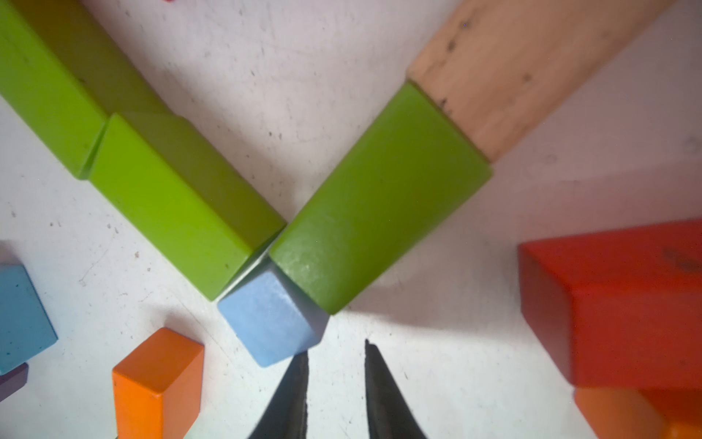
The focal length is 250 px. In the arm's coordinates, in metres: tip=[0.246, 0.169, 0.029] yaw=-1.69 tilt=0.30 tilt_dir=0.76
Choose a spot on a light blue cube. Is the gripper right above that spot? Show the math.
Light blue cube: at (269, 322)
Spot straight below the gripper: (353, 320)
Offset right in the picture ≈ -0.022 m
Offset up in the picture ≈ 0.019 m
Picture right, in the arm's axes = (cos(yaw), sin(yaw)) = (cos(-1.69), sin(-1.69)) = (-0.119, -0.993)
Picture up, in the arm's axes = (-sin(yaw), cos(yaw)) = (0.993, -0.119)
Move = offset right × picture right + offset up × picture up = -0.022 × (-0.119, -0.993) + 0.019 × (0.993, -0.119) = (0.021, 0.020) m
Goal = tip + move = (0.246, 0.169) + (0.021, 0.020) = (0.267, 0.189) m
Distance to move = √(0.021² + 0.020²) = 0.029 m
Lined up (within 0.02 m)? 0.029 ≥ 0.02, so no
